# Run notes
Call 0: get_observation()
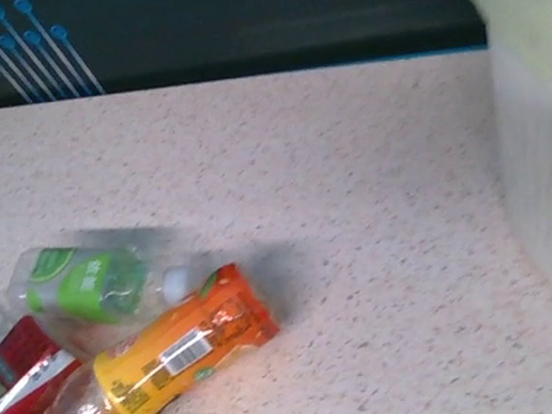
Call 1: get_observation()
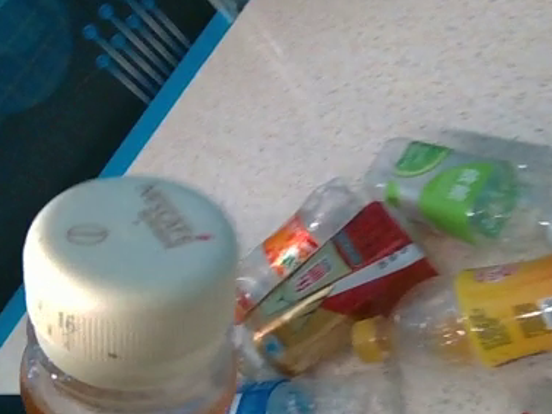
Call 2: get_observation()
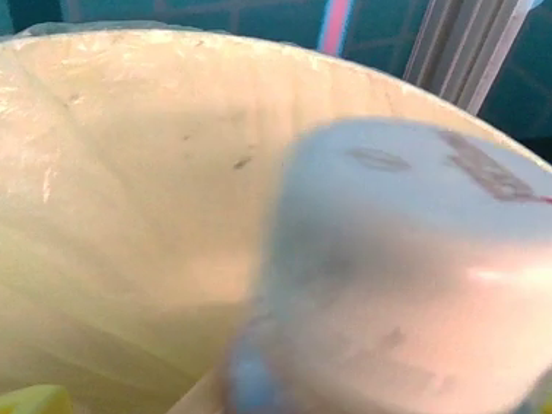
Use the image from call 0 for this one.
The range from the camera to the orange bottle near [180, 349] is 387mm.
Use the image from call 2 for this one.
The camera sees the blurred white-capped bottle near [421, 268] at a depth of 63mm.
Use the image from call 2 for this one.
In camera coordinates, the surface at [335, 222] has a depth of 69mm.
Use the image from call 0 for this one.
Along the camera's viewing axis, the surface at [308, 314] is 436mm out.
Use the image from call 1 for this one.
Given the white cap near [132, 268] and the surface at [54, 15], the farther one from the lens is the surface at [54, 15].
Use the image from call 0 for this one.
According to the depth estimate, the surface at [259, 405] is 409mm from the camera.
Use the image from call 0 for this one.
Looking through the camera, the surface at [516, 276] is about 404mm away.
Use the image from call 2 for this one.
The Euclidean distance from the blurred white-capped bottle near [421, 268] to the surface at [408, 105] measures 145mm.
